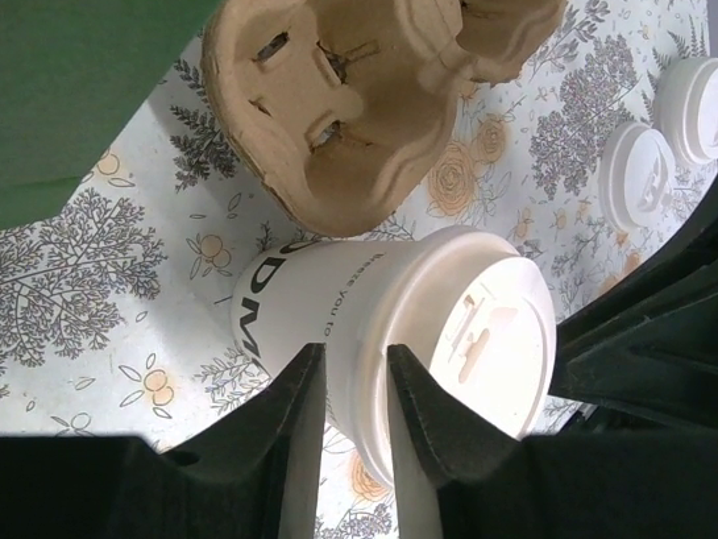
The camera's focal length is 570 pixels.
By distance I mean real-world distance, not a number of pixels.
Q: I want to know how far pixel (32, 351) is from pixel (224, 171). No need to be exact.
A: Roughly 0.10 metres
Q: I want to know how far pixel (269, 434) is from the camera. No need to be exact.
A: Roughly 0.08 metres
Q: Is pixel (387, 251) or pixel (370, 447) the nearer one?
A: Pixel (370, 447)
